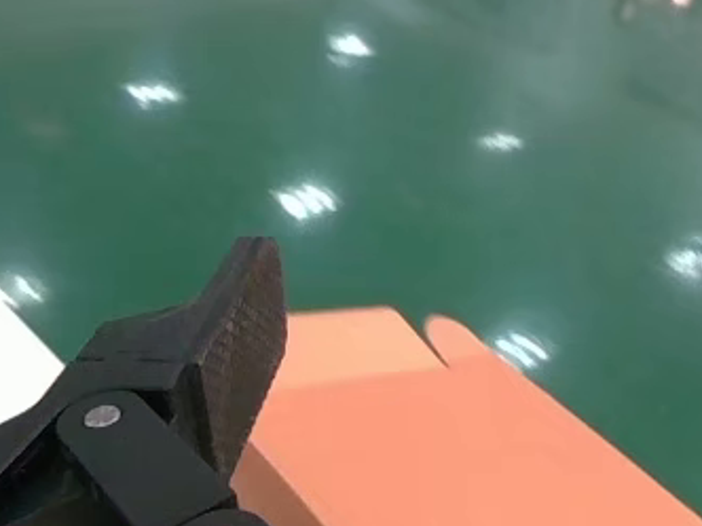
Question: depth from camera for point (231, 303)
Answer: 0.129 m

Question: At what distance from the camera does point (125, 406) appear?
Answer: 0.108 m

Question: Looking at this photo, is point (664, 512) farther from the camera than point (11, 336)?
Answer: no

